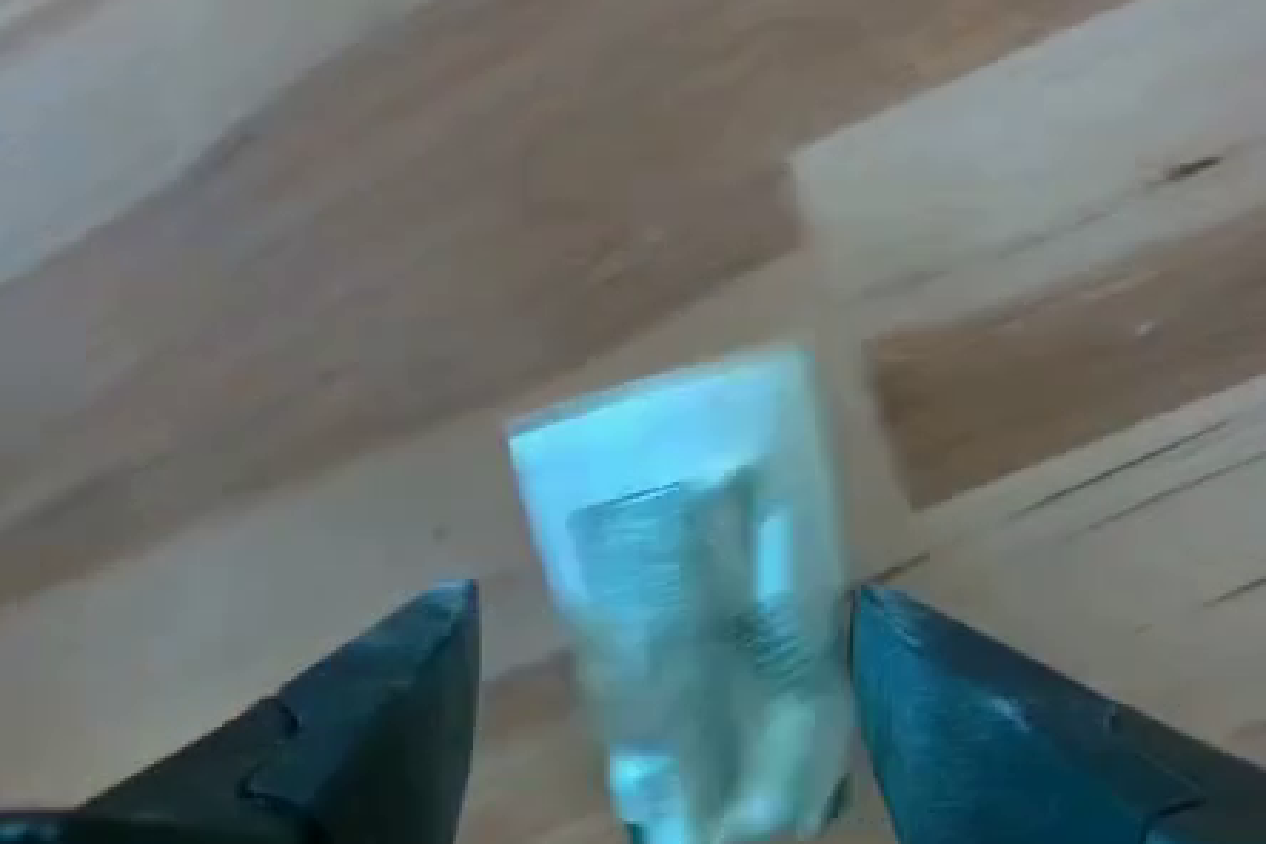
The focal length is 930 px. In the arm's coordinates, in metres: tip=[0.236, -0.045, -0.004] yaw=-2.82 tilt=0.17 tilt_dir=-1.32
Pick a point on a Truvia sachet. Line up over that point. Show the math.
Truvia sachet: at (674, 469)
Spot straight below the gripper: (678, 633)
Offset right in the image ≈ -0.002 m
Offset up in the image ≈ 0.020 m
Image right, in the arm's axes = (cos(yaw), sin(yaw)) = (cos(-2.82), sin(-2.82)) = (-0.949, -0.316)
Image up, in the arm's axes = (-sin(yaw), cos(yaw)) = (0.316, -0.949)
Move = offset right * image right + offset up * image up = -0.002 * (-0.949, -0.316) + 0.020 * (0.316, -0.949) = (0.008, -0.018) m
Target = tip + move = (0.236, -0.045) + (0.008, -0.018) = (0.244, -0.063) m
Distance to move = sqrt(0.008^2 + (-0.018)^2) = 0.01970 m
Lined up to begin with (within 0.02 m)? 0.01970 < 0.02, so yes
